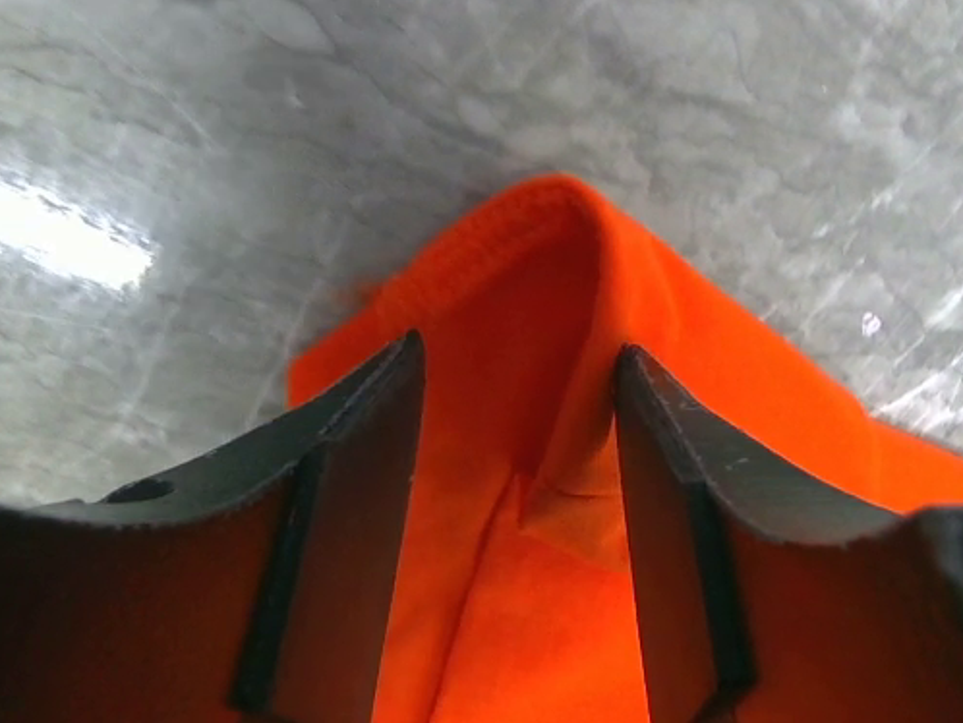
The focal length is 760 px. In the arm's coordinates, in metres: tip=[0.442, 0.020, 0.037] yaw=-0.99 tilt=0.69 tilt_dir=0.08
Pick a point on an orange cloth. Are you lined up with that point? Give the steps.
Orange cloth: pixel (515, 621)
Where the gripper would land if lowered straight down: (501, 337)
Error right in the image ≈ 0.003 m
Error up in the image ≈ -0.076 m
Image right, in the arm's axes = (cos(yaw), sin(yaw)) = (cos(-0.99), sin(-0.99)) = (0.549, -0.836)
Image up, in the arm's axes = (-sin(yaw), cos(yaw)) = (0.836, 0.549)
Move = error right × image right + error up × image up = 0.003 × (0.549, -0.836) + (-0.076) × (0.836, 0.549) = (-0.062, -0.044) m
Goal = tip + move = (0.442, 0.020) + (-0.062, -0.044) = (0.380, -0.024) m
Length of the move = √((-0.062)² + (-0.044)²) = 0.076 m
Lined up (within 0.02 m)? 0.076 ≥ 0.02, so no
